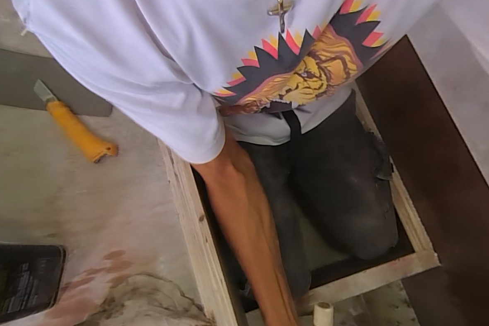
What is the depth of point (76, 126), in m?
0.443
